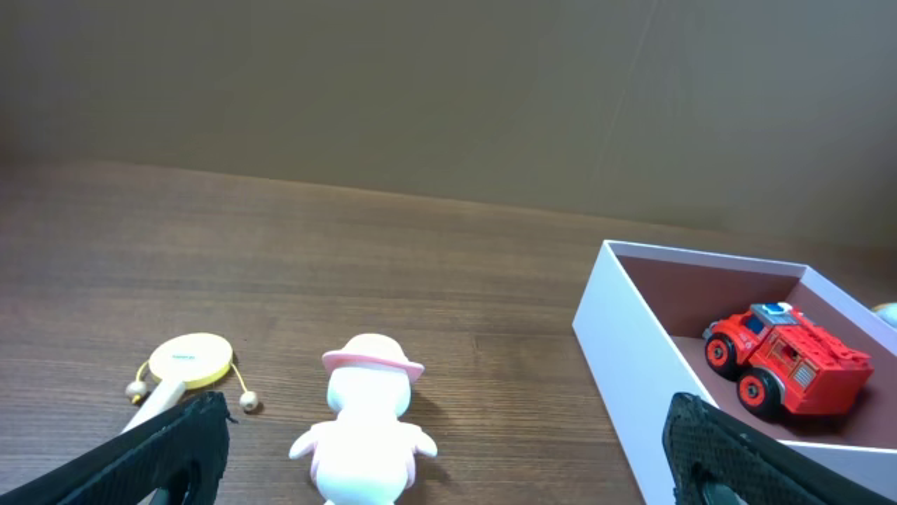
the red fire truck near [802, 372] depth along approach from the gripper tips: 7.1 in.
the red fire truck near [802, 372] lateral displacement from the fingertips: Right: 9.9 in.
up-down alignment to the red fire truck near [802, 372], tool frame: Down: 5.7 in.
